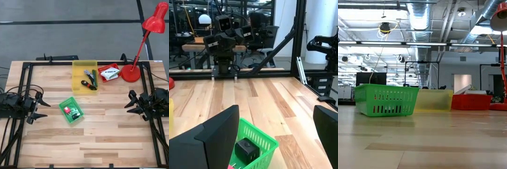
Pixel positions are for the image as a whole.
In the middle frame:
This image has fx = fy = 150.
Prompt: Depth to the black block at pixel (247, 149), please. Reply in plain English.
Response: The depth is 0.28 m.

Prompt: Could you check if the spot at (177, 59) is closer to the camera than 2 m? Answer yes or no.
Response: no

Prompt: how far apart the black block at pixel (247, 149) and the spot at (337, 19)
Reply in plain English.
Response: About 4.84 m.

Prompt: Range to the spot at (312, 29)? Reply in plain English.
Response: Looks like 4.02 m.

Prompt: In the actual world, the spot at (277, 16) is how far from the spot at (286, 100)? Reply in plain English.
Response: Roughly 4.01 m.

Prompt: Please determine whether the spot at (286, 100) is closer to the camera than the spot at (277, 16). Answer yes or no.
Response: yes

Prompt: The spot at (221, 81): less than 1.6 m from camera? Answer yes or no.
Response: yes

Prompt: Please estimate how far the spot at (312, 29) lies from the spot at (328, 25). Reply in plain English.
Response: My estimate is 0.40 m.

